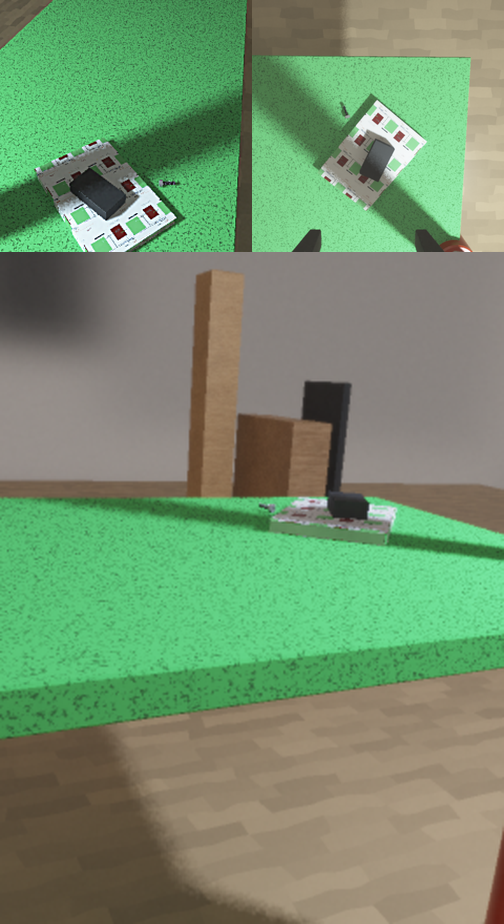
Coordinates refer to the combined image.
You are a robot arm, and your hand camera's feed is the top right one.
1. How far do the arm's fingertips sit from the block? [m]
~0.290 metres.
